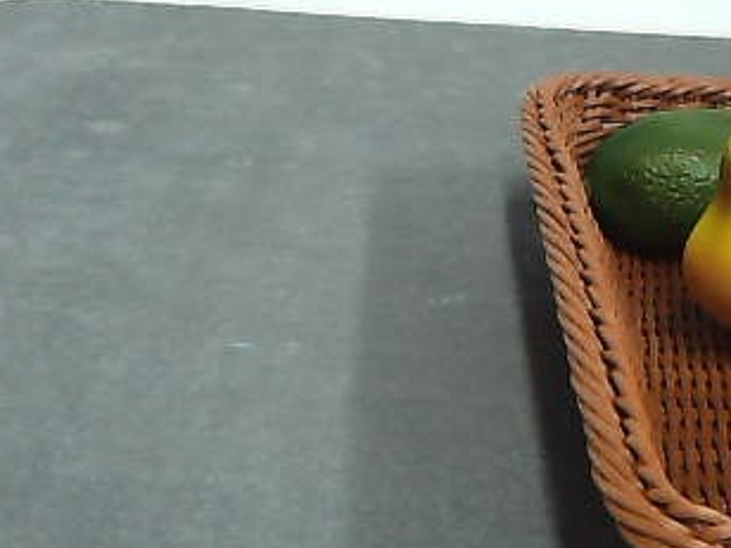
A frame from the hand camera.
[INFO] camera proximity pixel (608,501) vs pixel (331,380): Pixel (608,501).
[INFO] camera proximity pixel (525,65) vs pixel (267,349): Pixel (267,349).
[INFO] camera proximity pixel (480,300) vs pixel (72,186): Pixel (480,300).
